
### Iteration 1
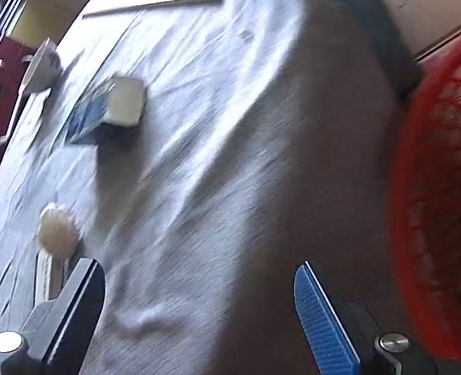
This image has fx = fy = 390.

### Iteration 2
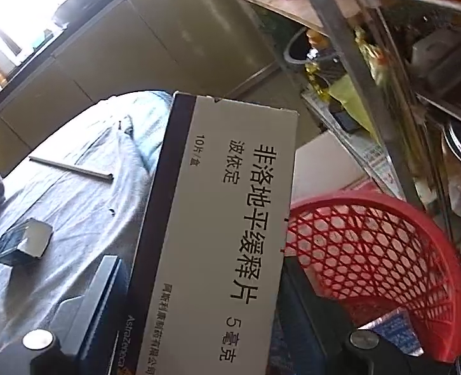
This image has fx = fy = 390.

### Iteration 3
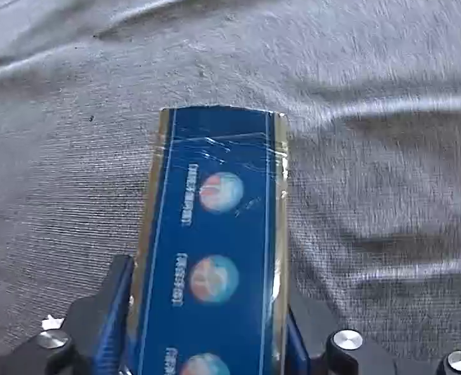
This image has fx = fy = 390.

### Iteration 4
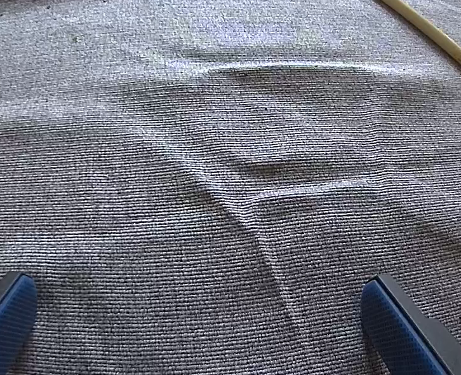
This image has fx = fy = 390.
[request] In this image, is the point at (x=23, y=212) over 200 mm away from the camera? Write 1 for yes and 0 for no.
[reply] 0
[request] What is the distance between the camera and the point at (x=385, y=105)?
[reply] around 166 mm
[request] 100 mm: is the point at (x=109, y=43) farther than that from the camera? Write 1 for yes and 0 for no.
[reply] 1
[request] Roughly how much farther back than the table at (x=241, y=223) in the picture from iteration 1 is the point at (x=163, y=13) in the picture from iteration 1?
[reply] around 202 mm
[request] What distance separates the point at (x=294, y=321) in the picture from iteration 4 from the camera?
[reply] around 112 mm
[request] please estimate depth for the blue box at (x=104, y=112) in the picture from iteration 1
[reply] around 328 mm
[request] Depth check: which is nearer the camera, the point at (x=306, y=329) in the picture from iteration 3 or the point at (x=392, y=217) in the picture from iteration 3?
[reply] the point at (x=306, y=329) in the picture from iteration 3
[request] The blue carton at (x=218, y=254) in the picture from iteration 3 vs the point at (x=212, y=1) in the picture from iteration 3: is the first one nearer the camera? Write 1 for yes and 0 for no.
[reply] 1
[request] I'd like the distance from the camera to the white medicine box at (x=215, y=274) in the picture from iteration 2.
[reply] around 109 mm
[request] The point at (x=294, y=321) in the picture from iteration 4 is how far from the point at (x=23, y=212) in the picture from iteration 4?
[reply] around 98 mm
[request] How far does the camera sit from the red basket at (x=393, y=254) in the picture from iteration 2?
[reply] around 319 mm
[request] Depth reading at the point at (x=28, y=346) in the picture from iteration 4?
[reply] around 100 mm
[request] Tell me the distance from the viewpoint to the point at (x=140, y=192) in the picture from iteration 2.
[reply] around 382 mm
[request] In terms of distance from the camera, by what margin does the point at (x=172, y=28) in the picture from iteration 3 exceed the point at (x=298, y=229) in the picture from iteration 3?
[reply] around 75 mm
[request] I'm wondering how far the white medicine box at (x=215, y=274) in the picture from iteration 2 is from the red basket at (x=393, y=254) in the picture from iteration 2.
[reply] around 259 mm
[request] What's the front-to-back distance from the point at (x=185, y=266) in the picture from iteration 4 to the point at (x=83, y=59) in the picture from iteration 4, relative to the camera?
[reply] around 51 mm
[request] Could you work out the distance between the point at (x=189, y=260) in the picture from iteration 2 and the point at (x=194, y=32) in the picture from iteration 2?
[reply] around 1636 mm
